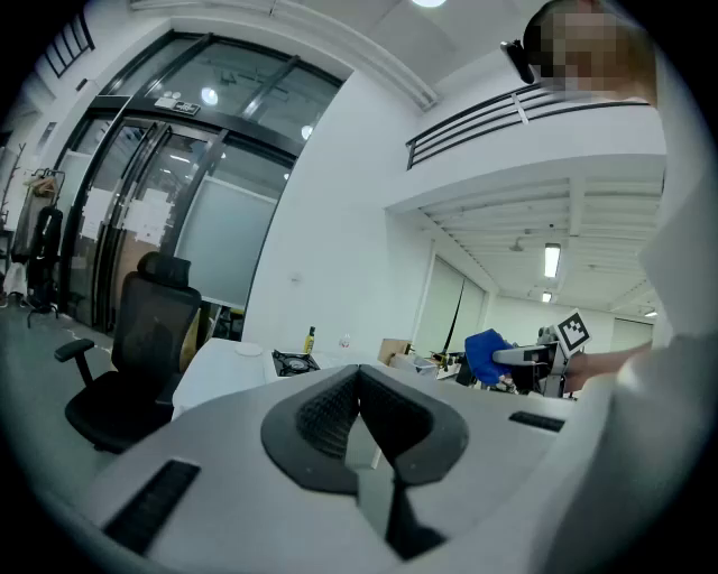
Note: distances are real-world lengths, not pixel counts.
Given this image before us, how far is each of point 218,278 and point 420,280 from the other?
2.70 meters

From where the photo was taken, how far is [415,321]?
2.59m

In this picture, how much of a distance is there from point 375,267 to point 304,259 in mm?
873

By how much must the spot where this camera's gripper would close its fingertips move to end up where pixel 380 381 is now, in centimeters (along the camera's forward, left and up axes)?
(-2.6, -0.5, 0.0)

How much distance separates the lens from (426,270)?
2.66 meters

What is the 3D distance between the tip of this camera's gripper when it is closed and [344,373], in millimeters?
23

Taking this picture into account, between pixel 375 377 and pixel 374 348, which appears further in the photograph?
pixel 374 348

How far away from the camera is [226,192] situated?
143.5cm

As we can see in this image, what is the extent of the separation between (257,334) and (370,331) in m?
1.32

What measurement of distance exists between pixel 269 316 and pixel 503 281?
568.3 cm

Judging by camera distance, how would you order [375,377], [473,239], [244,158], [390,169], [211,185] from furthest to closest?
[473,239] → [390,169] → [244,158] → [211,185] → [375,377]

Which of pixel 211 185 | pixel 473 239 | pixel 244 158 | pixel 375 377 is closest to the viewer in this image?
pixel 375 377

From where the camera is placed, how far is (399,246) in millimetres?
2281

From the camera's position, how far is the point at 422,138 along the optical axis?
202.7 centimetres

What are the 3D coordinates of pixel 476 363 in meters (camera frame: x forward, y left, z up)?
(0.281, -0.242, -0.162)

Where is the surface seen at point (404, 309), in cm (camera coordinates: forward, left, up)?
(243.7, -71.3, -39.0)

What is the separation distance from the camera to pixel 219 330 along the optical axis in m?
2.11

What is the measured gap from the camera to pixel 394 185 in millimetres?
2018

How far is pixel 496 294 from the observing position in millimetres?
4629

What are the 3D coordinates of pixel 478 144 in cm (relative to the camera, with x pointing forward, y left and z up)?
(114.5, -118.7, 136.1)

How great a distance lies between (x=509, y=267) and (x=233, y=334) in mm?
5393

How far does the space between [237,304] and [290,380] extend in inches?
78.57

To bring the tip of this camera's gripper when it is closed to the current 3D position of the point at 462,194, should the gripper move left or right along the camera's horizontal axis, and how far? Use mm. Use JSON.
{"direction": "right", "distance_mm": 1060}

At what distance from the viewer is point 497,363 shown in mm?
254

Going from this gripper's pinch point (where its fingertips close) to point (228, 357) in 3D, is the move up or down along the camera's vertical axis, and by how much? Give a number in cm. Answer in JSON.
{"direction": "down", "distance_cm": 32.0}

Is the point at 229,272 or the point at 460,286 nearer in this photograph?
the point at 229,272

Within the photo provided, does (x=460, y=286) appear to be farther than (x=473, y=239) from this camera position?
Yes
